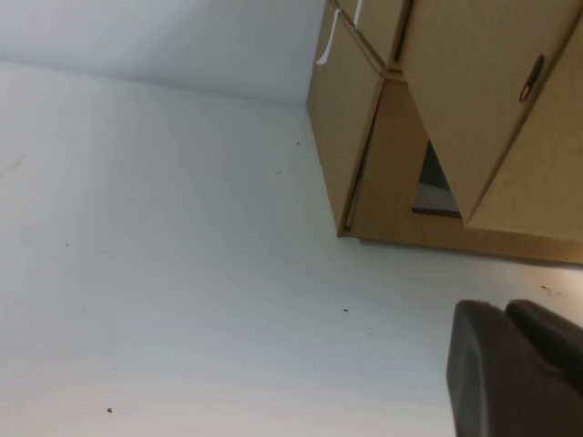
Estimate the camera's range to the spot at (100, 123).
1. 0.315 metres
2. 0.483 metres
2
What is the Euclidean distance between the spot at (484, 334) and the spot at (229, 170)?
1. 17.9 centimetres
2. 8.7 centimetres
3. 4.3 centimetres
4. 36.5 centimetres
4
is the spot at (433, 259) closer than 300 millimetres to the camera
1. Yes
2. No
2
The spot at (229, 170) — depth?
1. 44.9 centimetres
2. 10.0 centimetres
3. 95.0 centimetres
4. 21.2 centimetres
1
